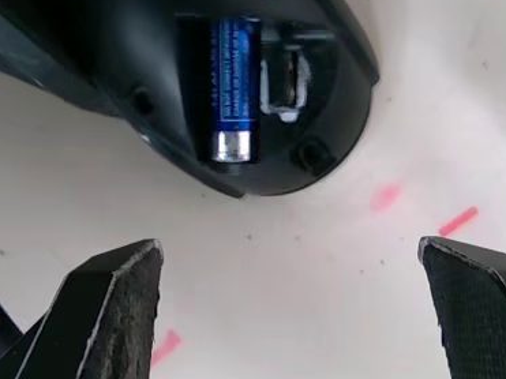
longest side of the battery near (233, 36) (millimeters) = 35
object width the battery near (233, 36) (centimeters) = 1.2
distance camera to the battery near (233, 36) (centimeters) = 13.1
